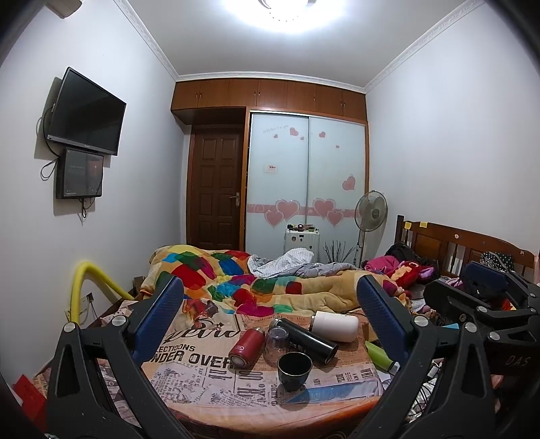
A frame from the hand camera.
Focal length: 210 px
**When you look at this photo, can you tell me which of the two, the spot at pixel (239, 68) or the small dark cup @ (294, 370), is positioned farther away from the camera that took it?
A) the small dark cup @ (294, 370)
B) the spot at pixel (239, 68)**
B

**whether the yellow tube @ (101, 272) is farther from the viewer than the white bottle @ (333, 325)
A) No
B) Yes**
B

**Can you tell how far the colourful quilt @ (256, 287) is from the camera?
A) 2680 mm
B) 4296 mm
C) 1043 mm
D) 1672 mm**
C

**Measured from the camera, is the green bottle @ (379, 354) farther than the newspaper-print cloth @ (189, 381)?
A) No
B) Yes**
B

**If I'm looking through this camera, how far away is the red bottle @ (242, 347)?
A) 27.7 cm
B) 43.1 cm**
B

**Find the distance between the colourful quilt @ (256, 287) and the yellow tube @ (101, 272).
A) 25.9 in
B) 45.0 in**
B

